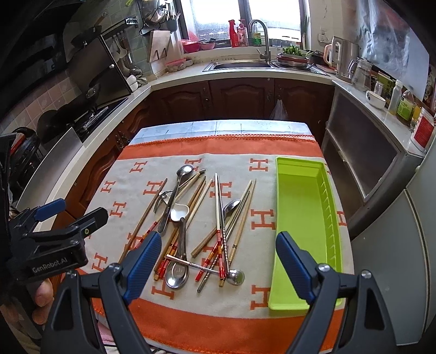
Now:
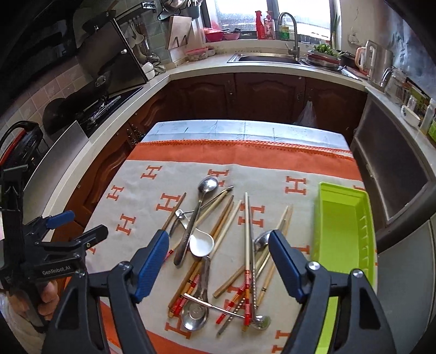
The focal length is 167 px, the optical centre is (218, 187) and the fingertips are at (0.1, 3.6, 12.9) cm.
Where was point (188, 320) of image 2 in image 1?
[171, 277]
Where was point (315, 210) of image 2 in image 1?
[276, 181]
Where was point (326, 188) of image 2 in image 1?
[282, 162]
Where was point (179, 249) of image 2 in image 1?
[162, 220]
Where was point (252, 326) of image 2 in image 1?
[228, 282]
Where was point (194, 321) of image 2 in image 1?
[176, 278]
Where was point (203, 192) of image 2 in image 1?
[180, 175]
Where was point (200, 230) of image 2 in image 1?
[179, 204]
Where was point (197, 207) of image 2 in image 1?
[176, 187]
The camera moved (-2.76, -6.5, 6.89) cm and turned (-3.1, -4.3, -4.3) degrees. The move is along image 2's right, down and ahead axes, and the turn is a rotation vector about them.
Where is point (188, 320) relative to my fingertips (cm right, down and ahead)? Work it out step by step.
Same point in image 1: (171, 277)
Lens distortion: too large to triangulate
Depth by eye ≈ 19.1 cm
Right of the camera ≈ -4.5 cm
Down from the camera ≈ 20.3 cm
Offset = (right, down, depth) - fingertips = (-4.5, 20.3, 19.1) - (0.1, 3.6, 12.9) = (-4.6, 16.7, 6.2) cm
Between the fingers? no
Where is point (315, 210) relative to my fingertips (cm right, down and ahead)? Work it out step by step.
Same point in image 1: (276, 181)
Lens distortion: too large to triangulate
Depth by eye ≈ 27.1 cm
Right of the camera ≈ 18.1 cm
Down from the camera ≈ 4.3 cm
Offset = (right, down, depth) - fingertips = (18.1, 4.3, 27.1) - (0.1, 3.6, 12.9) = (18.0, 0.7, 14.2) cm
Between the fingers? no
